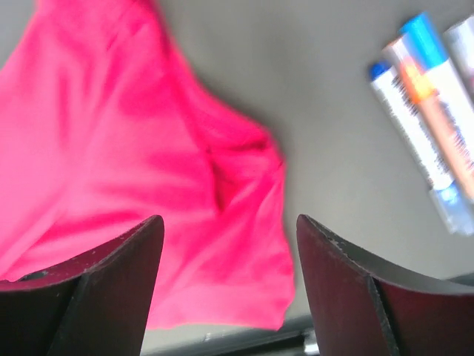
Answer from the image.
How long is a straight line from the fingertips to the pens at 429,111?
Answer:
about 13.9 cm
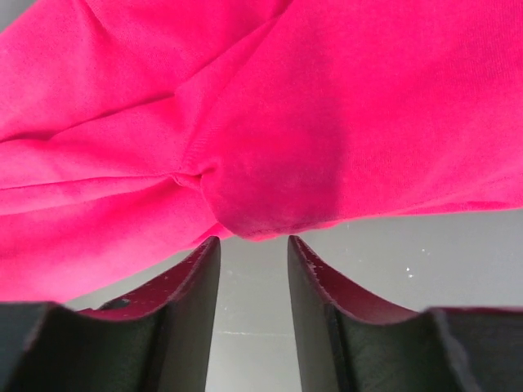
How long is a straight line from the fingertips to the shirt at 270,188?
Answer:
about 3.3 cm
